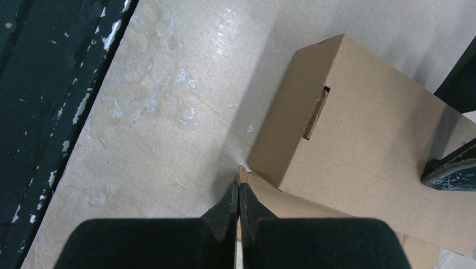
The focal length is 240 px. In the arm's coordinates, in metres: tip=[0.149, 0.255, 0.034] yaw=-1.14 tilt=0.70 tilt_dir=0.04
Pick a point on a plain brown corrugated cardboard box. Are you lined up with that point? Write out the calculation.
Plain brown corrugated cardboard box: at (384, 127)
Where the gripper would land if it went straight down: (227, 167)
Error right in the image ≈ 0.083 m
Error up in the image ≈ 0.032 m
Image right, in the arm's axes = (cos(yaw), sin(yaw)) = (cos(-1.14), sin(-1.14)) = (0.418, -0.909)
Image up, in the arm's axes = (-sin(yaw), cos(yaw)) = (0.909, 0.418)
Move = error right × image right + error up × image up = 0.083 × (0.418, -0.909) + 0.032 × (0.909, 0.418) = (0.064, -0.062) m
Target = tip + move = (0.149, 0.255) + (0.064, -0.062) = (0.213, 0.193) m
Length of the move = √(0.064² + (-0.062)²) = 0.089 m
Lined up (within 0.02 m)? 0.089 ≥ 0.02, so no
